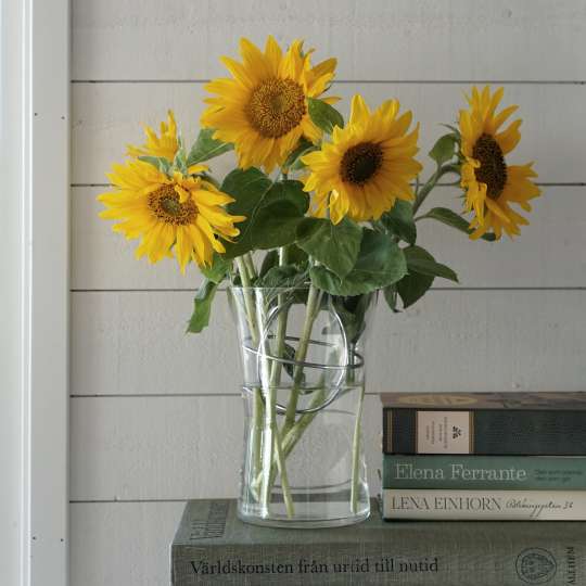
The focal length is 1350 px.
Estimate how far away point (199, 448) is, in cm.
146.5
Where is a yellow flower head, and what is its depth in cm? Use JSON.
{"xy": [493, 166], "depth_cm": 126.4}
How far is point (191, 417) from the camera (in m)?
1.465
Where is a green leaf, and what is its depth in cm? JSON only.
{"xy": [366, 268], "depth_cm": 121.1}
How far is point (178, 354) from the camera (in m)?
1.466
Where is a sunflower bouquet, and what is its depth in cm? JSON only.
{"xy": [310, 209], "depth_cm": 125.6}
